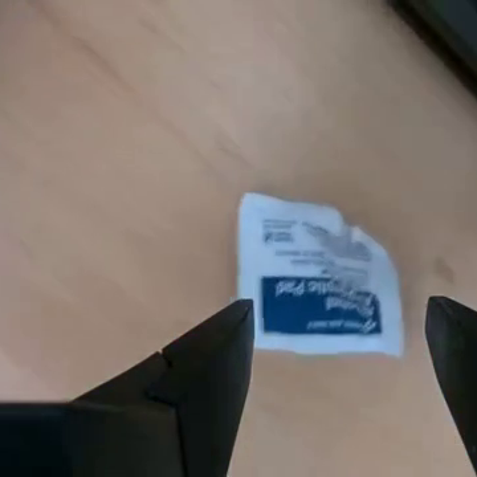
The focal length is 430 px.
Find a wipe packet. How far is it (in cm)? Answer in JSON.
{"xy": [317, 278], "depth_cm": 12.3}
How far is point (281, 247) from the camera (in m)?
0.122
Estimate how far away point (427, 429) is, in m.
0.133
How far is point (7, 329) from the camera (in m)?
0.136
